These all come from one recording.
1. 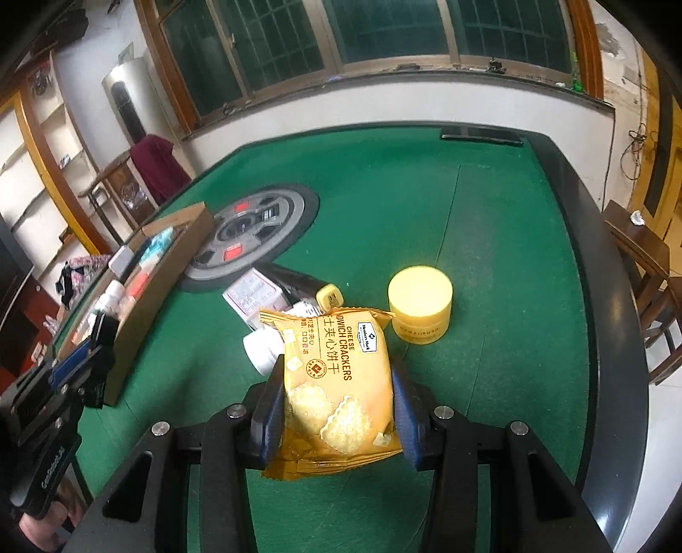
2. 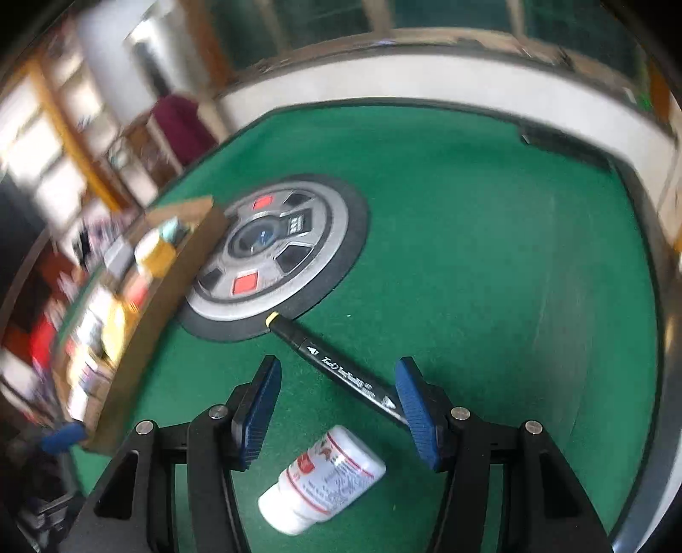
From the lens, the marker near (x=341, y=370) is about 13.9 cm away.
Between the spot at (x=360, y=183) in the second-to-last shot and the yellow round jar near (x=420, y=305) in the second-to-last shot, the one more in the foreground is the yellow round jar near (x=420, y=305) in the second-to-last shot.
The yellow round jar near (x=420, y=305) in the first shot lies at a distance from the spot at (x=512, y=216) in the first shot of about 17.7 cm.
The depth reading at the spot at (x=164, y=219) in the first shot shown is 36.6 cm.
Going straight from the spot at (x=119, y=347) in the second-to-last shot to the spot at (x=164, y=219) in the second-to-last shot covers 25.9 cm.
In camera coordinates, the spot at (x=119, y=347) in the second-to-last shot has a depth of 19.9 cm.
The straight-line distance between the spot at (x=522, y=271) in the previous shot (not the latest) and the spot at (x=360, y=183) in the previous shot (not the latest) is 23.3 cm.
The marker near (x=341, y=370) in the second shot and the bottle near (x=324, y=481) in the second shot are 6.3 cm apart.
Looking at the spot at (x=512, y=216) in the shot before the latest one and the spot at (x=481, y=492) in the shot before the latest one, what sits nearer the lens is the spot at (x=481, y=492) in the shot before the latest one.
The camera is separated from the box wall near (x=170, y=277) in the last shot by 21.4 cm.
